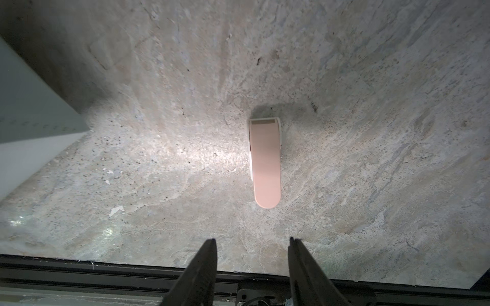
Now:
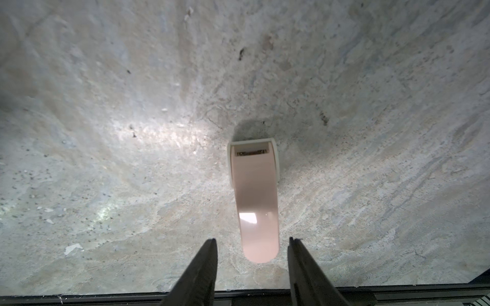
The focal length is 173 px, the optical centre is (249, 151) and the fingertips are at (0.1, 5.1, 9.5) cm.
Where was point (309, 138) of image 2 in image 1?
[304, 121]
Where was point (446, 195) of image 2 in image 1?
[421, 180]
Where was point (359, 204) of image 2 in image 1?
[348, 184]
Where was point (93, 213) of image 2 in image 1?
[140, 177]
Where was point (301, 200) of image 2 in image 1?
[300, 176]
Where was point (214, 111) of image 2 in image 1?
[238, 98]
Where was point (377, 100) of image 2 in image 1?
[350, 95]
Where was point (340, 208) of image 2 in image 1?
[332, 186]
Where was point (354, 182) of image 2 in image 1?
[341, 162]
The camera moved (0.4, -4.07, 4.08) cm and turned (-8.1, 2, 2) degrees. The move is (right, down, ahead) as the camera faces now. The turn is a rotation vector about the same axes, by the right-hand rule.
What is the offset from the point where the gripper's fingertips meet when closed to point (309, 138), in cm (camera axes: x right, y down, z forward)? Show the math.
Match in image 1: (304, 121)
Lens distortion: small
Corrected for the turn = (304, 121) rotated by (8.1, -2, -2) degrees = (298, 94)
Disparity in y = 94 − 138 = -44 px
Pixels from centre = 94 − 151 = -57 px
Depth = (focal length × move down − pixels from centre × move ahead) / disparity = (173 × (-4.07) − (-57) × 4.08) / (-44) = (-704.11 − (-232.56)) / (-44) = -471.55 / (-44) = 10.7 cm
Right of the camera = (x − centre x) × depth / focal length = (309 − 249) × 10.7 / 173 = 3.7 cm
Down from the camera = (y − centre y) × depth / focal length = (138 − 151) × 10.7 / 173 = -0.8 cm
From the fingertips = (right, down, depth) − fingertips = (3.7, -0.8, 10.7) − (0.1, 5.1, 9.5) = (3.6, -5.9, 1.2) cm
Between the fingers? no
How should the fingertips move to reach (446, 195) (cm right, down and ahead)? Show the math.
Match in image 1: (421, 180)
Lens distortion: small
Corrected for the turn = (421, 180) rotated by (8.1, -2, -2) degrees = (408, 149)
Disparity in y = 149 − 195 = -46 px
Pixels from centre = 149 − 151 = -2 px
Depth = (focal length × move down − pixels from centre × move ahead) / disparity = (173 × (-4.07) − (-2) × 4.08) / (-46) = (-704.11 − (-8.16)) / (-46) = -695.95 / (-46) = 15.1 cm
Right of the camera ≈ 17.3 cm
Down from the camera ≈ 3.6 cm
From the fingertips = (right, down, depth) − fingertips = (17.3, 3.6, 15.1) − (0.1, 5.1, 9.5) = (17.2, -1.5, 5.6) cm
Between the fingers? no
